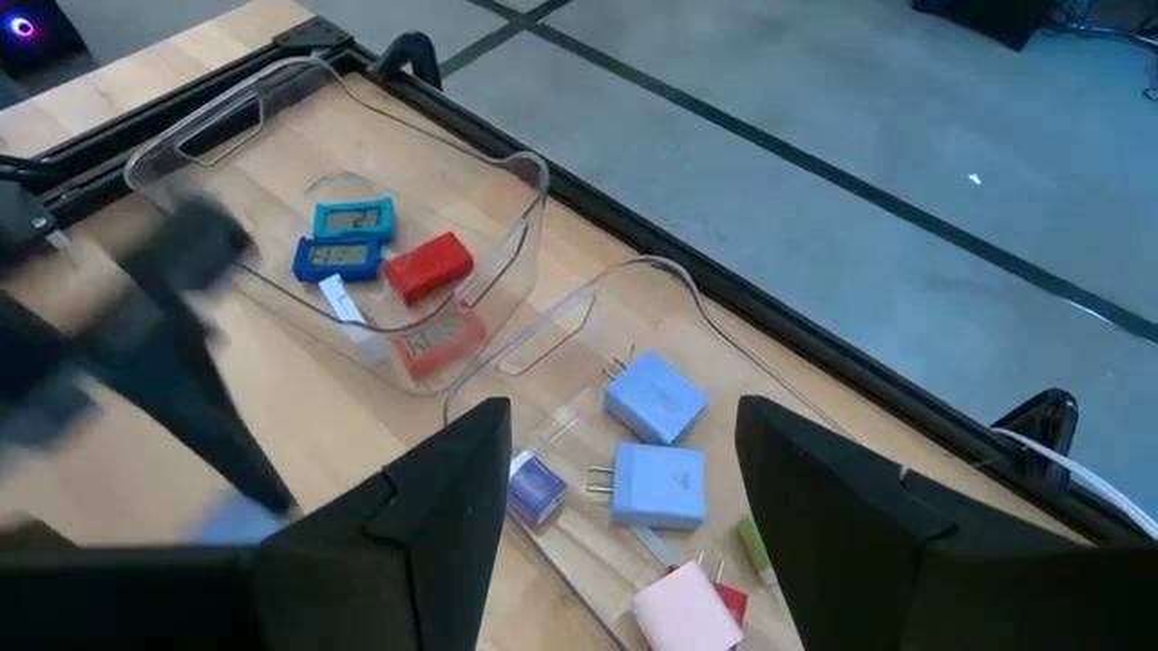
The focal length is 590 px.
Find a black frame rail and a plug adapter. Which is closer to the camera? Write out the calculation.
Black frame rail: at (78, 183), depth ≈ 49.9 cm
Plug adapter: at (654, 398), depth ≈ 39.2 cm
Compare the depths: 39.2 < 49.9
Closer: plug adapter
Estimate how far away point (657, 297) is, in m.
0.475
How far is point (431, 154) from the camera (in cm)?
55.7
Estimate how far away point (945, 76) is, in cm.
214.2
